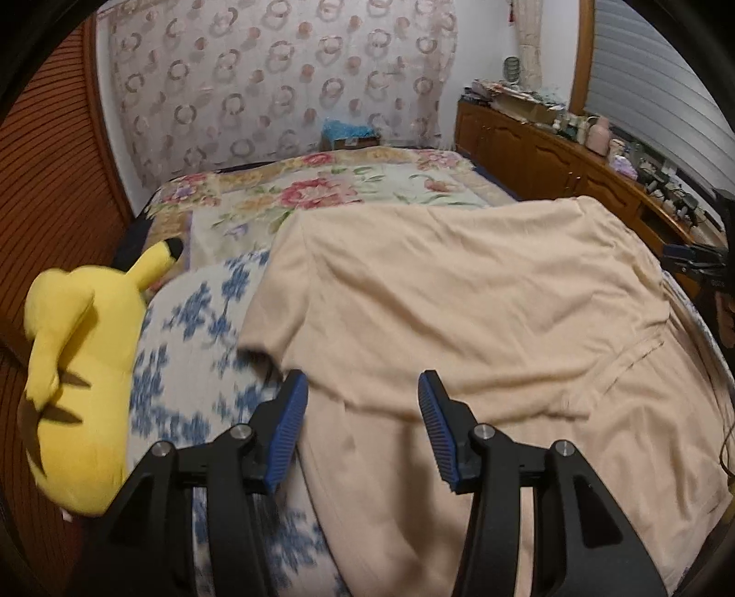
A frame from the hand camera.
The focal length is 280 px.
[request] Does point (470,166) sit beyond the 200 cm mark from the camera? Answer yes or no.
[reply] no
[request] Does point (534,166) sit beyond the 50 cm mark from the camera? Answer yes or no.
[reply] yes
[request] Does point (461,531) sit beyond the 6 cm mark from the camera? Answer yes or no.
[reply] yes
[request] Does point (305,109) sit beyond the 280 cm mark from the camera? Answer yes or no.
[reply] no
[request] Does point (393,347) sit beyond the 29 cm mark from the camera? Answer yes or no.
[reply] no
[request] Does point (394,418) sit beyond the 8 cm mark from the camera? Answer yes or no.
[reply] yes
